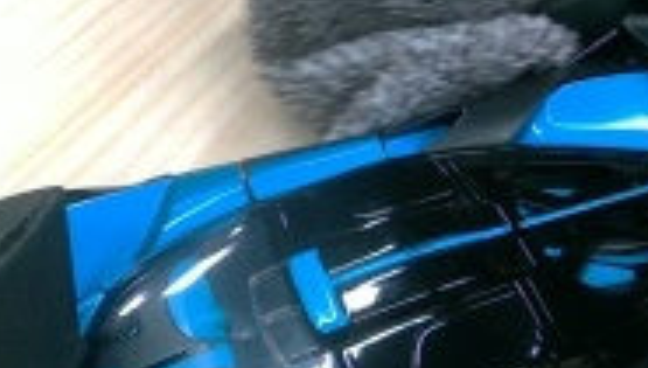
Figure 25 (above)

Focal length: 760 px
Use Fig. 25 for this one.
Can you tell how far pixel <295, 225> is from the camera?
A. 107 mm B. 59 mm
A
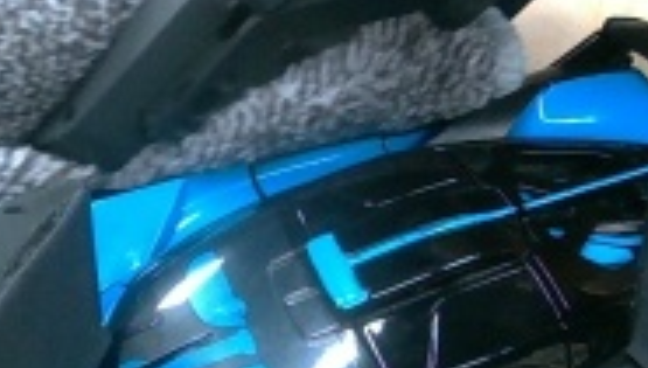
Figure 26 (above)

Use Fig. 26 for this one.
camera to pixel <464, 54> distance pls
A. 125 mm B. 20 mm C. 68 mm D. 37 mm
A
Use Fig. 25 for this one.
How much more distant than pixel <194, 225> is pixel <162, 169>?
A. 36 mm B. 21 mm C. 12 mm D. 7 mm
A
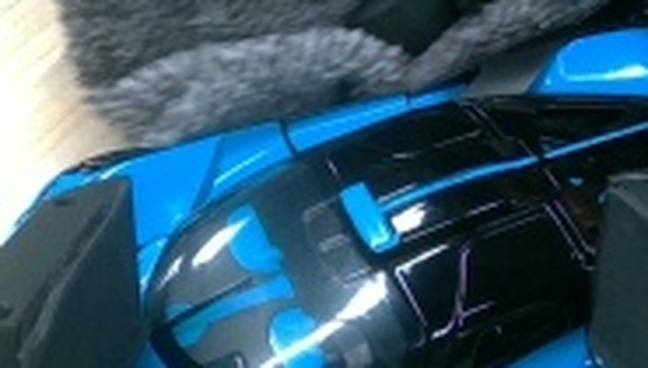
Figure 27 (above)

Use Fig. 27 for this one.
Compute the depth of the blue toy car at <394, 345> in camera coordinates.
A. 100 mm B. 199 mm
A
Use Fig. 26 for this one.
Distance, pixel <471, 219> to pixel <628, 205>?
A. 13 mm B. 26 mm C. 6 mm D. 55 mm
B
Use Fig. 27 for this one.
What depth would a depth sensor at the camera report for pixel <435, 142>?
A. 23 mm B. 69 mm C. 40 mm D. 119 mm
D
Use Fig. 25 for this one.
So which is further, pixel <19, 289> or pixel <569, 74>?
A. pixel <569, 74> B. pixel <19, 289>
A
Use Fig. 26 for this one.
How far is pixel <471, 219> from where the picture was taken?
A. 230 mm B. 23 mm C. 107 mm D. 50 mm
C
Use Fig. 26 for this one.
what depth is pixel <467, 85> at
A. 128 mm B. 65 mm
A
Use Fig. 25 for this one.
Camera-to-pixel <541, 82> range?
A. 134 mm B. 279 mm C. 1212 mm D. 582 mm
A
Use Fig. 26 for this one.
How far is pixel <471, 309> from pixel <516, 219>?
17 mm.
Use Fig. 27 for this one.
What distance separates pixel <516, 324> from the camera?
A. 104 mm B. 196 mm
A
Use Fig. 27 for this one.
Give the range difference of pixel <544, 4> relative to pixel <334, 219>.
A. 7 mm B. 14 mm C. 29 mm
C
